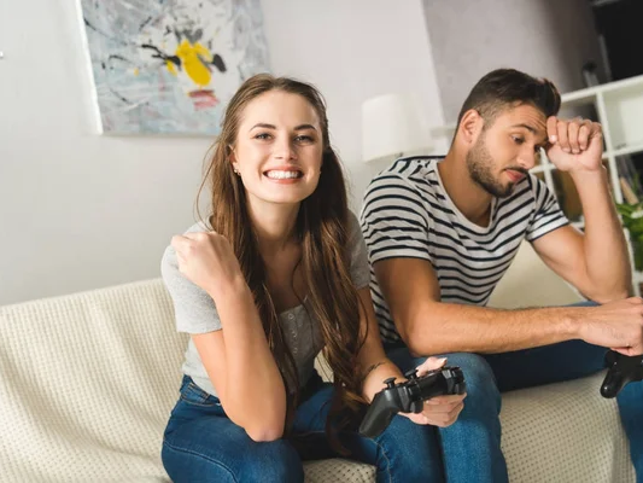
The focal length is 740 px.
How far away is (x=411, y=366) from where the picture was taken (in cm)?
130

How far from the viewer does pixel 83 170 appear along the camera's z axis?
2003 millimetres

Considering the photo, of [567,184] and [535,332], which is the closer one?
[535,332]

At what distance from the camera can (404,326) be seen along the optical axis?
1322 mm

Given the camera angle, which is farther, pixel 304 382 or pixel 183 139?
pixel 183 139

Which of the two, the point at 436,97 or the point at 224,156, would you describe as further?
the point at 436,97

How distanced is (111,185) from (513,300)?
115cm

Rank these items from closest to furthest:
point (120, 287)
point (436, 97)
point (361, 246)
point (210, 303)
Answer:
point (210, 303)
point (361, 246)
point (120, 287)
point (436, 97)

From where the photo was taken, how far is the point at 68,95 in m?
1.98

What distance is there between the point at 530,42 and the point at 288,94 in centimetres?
280

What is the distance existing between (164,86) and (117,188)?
347mm

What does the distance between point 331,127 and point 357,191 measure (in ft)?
0.89

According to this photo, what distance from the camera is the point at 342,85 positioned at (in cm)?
293

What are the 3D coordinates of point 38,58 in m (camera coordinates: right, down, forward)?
(-0.73, -0.47, 1.93)

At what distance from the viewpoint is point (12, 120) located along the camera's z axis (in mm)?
1858

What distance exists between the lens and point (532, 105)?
1.56 meters

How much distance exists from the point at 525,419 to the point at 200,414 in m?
0.57

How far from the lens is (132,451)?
1.48 m

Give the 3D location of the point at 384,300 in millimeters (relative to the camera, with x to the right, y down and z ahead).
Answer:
(125, 117, 1480)

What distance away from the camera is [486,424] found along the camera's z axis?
1.10 meters

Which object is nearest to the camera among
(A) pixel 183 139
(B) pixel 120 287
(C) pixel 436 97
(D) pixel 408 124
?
(B) pixel 120 287

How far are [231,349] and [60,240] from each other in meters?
1.03

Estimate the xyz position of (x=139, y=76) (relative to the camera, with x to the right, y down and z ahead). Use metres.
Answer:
(-0.52, -0.47, 2.13)
